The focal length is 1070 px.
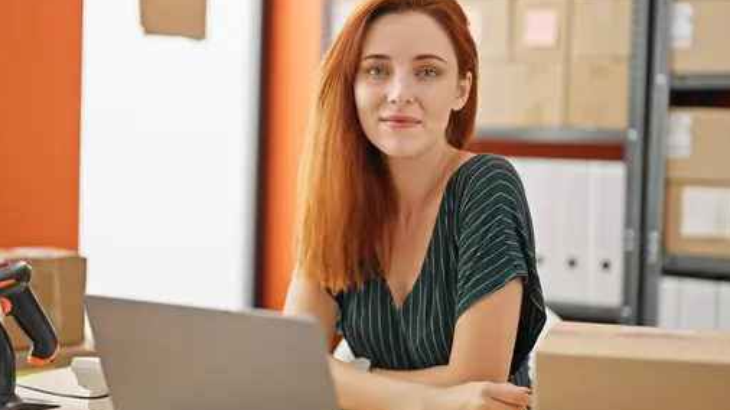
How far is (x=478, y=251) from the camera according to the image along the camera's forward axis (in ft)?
5.63

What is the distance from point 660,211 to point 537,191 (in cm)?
37

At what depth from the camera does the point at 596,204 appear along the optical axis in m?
3.20

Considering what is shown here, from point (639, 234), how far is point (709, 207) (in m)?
0.22

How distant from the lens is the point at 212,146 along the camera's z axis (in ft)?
12.9

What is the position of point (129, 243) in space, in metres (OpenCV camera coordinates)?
(-0.77, 0.12, 3.50)

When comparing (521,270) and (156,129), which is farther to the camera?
(156,129)

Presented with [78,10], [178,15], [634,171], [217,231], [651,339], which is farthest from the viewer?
[217,231]

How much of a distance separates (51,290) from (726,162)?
6.44 ft

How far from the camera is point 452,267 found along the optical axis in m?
1.79

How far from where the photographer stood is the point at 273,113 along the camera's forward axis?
407 cm

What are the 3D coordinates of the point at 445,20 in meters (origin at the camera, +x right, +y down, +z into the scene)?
(0.14, -0.32, 1.85)

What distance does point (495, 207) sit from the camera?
1739mm

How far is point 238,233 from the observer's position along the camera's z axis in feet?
13.3

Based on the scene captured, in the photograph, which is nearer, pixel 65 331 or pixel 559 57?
pixel 65 331

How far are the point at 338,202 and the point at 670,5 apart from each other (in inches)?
66.7

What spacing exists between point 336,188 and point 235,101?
2.21 m

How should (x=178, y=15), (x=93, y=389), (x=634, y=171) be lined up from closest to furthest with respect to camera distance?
(x=93, y=389) < (x=178, y=15) < (x=634, y=171)

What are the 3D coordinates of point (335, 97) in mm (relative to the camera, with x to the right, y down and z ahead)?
(-51, -186, 1848)

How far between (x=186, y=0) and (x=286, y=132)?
7.01 ft

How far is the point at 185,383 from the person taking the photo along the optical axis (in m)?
1.14

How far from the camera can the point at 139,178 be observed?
11.6ft

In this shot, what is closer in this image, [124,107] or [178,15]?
[178,15]
